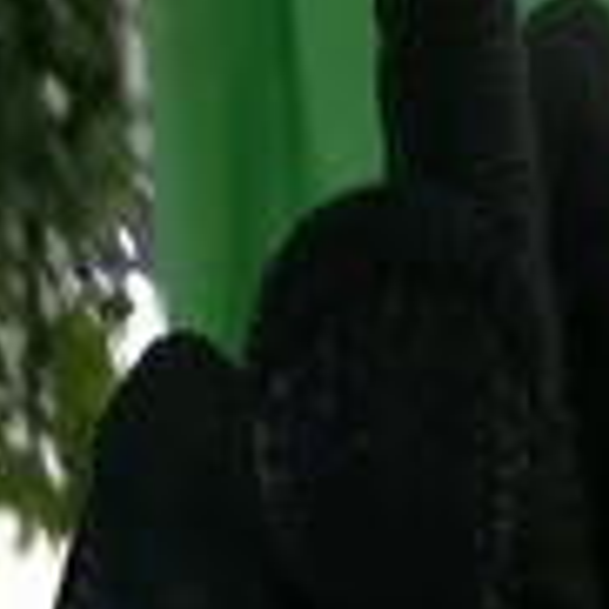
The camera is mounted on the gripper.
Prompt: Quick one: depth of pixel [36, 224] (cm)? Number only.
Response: 286.2

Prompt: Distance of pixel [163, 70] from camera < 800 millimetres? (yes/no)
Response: no

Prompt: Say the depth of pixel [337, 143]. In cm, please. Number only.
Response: 135.6

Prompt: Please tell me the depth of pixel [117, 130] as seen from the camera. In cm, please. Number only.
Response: 288.7

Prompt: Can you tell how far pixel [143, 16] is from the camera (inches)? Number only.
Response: 55.9

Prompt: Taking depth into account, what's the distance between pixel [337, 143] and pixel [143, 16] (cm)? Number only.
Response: 34.8

